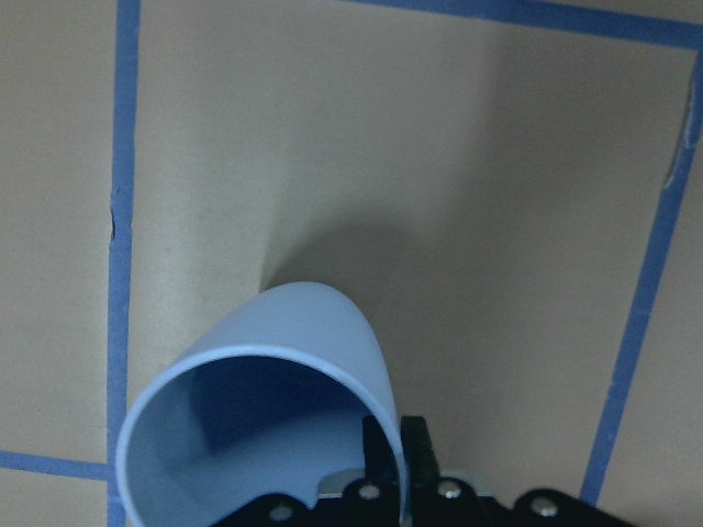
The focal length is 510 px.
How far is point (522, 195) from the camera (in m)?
0.236
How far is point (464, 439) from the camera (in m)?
0.271
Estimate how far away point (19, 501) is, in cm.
29.0
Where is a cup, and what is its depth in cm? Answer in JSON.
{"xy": [231, 438], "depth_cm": 20.4}
